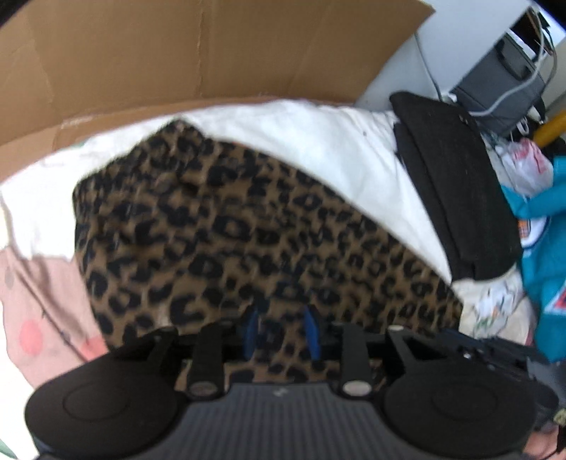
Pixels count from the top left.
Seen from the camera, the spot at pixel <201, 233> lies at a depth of 21.4 centimetres.
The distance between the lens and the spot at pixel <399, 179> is 32.1 centimetres.
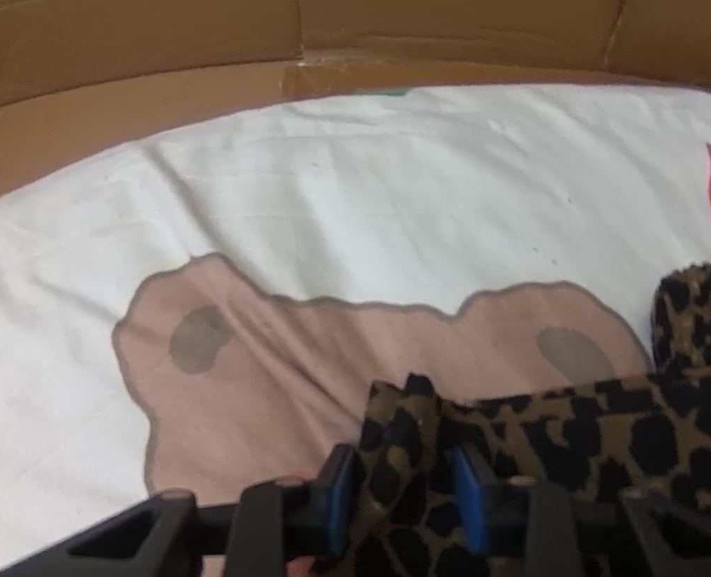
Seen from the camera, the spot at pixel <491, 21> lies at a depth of 29.4 centimetres.
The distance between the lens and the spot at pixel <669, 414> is 13.0 centimetres.
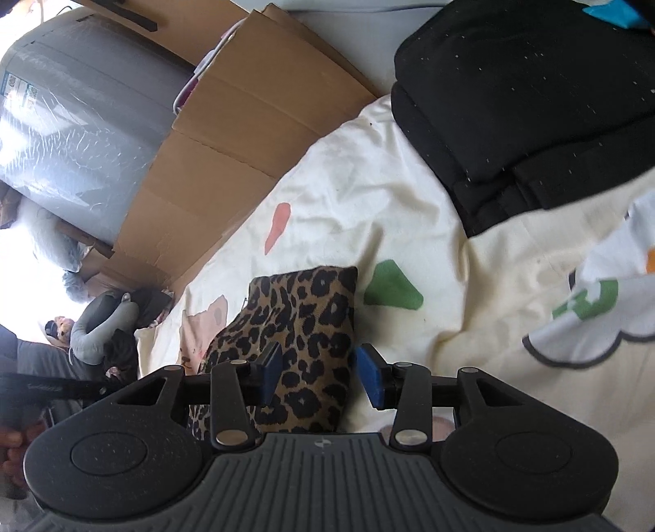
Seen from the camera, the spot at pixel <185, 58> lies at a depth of 54.7 centimetres.
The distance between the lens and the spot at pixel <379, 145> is 29.9 centimetres.
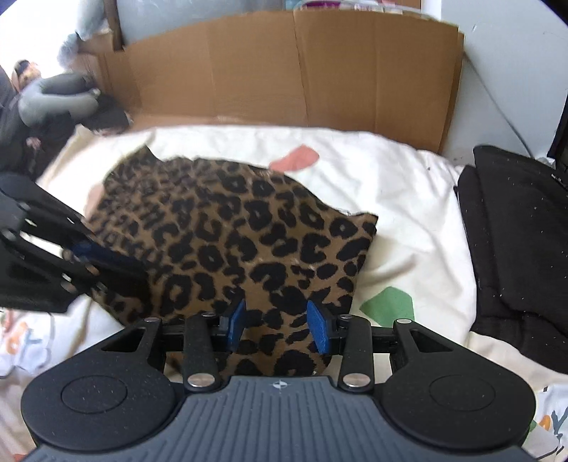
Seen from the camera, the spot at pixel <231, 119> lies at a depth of 48.9 centimetres.
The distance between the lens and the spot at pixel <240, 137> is 39.6 centimetres.
